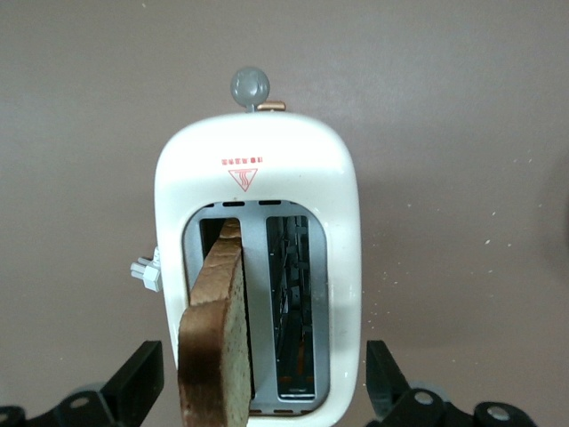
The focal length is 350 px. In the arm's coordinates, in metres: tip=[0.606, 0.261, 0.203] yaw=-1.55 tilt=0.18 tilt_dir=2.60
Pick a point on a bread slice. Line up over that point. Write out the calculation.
Bread slice: at (216, 343)
Going straight down, the gripper lands at: (282, 284)
Offset right in the image ≈ -0.021 m
Offset up in the image ≈ 0.009 m (as if seen from straight overhead; perspective puts the point's pixel below the landing spot)
Image right, in the arm's axes = (cos(yaw), sin(yaw)) = (cos(-1.55), sin(-1.55)) = (0.021, -1.000)
Image up, in the arm's axes = (-sin(yaw), cos(yaw)) = (1.000, 0.021)
Move = offset right × image right + offset up × image up = -0.021 × (0.021, -1.000) + 0.009 × (1.000, 0.021) = (0.009, 0.021) m
Target = tip + move = (0.606, 0.261) + (0.009, 0.021) = (0.615, 0.282) m
Distance to move = √(0.009² + 0.021²) = 0.023 m
Lined up before the move (within 0.02 m)? 0.023 ≥ 0.02, so no
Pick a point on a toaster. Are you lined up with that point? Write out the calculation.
Toaster: at (258, 178)
Going straight down, the gripper lands at: (282, 284)
Offset right in the image ≈ -0.010 m
Offset up in the image ≈ 0.074 m
Image right, in the arm's axes = (cos(yaw), sin(yaw)) = (cos(-1.55), sin(-1.55)) = (0.021, -1.000)
Image up, in the arm's axes = (-sin(yaw), cos(yaw)) = (1.000, 0.021)
Move = offset right × image right + offset up × image up = -0.010 × (0.021, -1.000) + 0.074 × (1.000, 0.021) = (0.074, 0.012) m
Target = tip + move = (0.606, 0.261) + (0.074, 0.012) = (0.680, 0.273) m
Distance to move = √(0.074² + 0.012²) = 0.075 m
Lined up (within 0.02 m)? 0.075 ≥ 0.02, so no
